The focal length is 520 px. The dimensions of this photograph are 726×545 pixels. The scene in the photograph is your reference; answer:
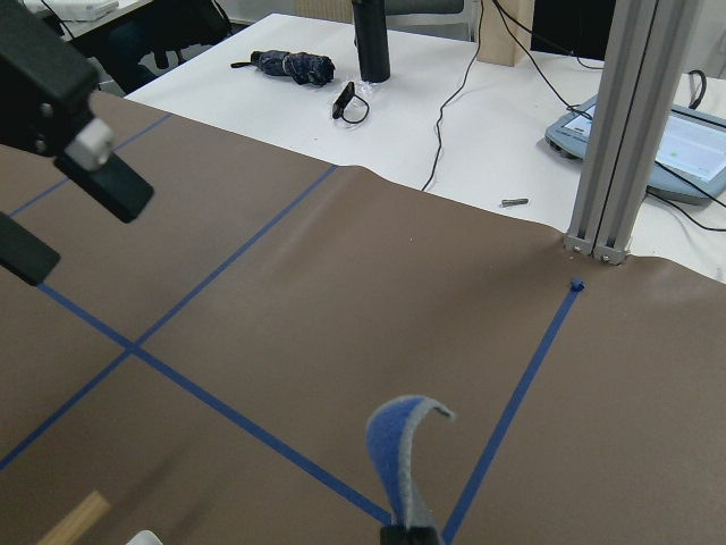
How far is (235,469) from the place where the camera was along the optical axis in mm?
491

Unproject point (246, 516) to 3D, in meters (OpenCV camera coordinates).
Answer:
(-0.103, 0.215, 0.459)

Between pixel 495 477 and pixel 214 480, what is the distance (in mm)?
254

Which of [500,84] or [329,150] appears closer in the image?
[329,150]

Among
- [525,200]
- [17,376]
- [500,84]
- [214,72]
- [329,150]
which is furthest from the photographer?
[214,72]

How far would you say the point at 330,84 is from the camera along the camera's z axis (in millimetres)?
1240

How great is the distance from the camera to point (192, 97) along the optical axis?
1285 mm

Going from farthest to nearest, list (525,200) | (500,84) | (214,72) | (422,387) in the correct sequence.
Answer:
1. (214,72)
2. (500,84)
3. (525,200)
4. (422,387)

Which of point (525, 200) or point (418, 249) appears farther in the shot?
point (525, 200)

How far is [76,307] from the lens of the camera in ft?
2.201

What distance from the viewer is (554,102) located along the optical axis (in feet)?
3.497

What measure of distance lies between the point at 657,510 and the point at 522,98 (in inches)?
34.48

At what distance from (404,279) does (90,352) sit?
1.246ft

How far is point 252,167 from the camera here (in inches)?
33.40

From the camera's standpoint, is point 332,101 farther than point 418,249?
Yes

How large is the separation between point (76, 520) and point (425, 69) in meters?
1.149

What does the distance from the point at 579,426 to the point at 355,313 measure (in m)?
0.259

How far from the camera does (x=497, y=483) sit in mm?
453

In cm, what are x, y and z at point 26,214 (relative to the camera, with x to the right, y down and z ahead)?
(-53.8, -9.0, 83.3)

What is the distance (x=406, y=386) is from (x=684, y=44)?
1.271 feet

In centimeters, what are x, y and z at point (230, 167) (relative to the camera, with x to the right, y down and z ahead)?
(-21.8, -16.9, 85.6)

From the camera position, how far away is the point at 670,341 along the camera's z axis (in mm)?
529

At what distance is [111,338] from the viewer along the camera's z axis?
24.58 inches
